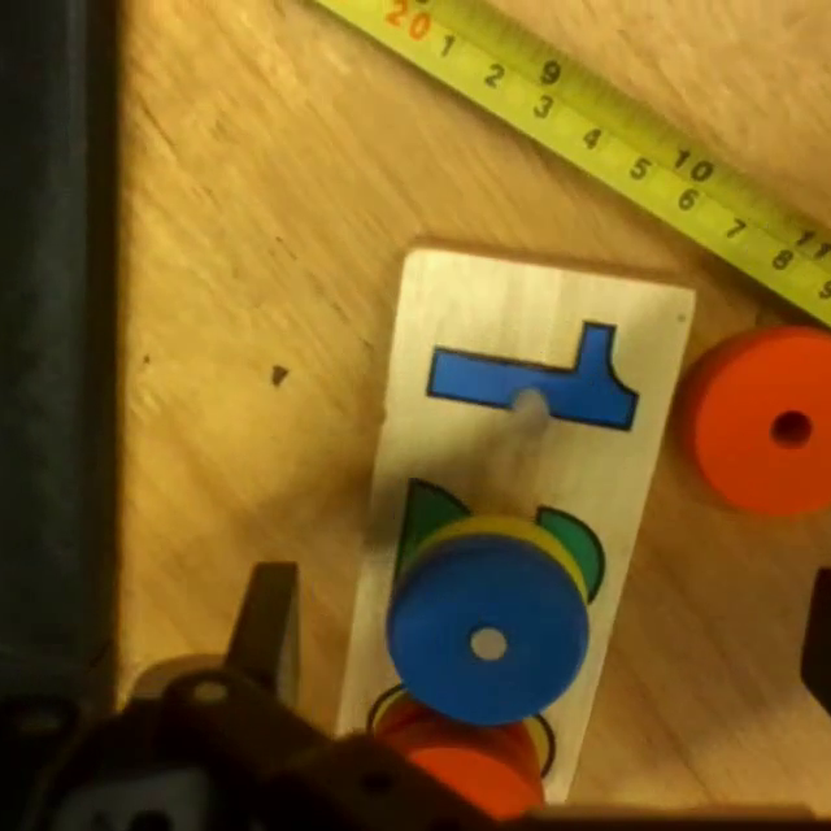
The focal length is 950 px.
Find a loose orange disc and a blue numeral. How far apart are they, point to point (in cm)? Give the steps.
Loose orange disc: at (742, 429), depth ≈ 17.9 cm
Blue numeral: at (484, 378), depth ≈ 17.9 cm
Gap across the image ≈ 4.9 cm
Depth gap = 17.9 - 17.9 = 0.0 cm
Distance = √(gap across the image² + depth gap²) = √(4.9² + 0.0²) = 4.9 cm
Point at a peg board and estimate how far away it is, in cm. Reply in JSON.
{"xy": [536, 292], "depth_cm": 17.3}
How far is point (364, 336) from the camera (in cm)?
19.1
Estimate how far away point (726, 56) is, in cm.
16.6
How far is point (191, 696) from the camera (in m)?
0.113
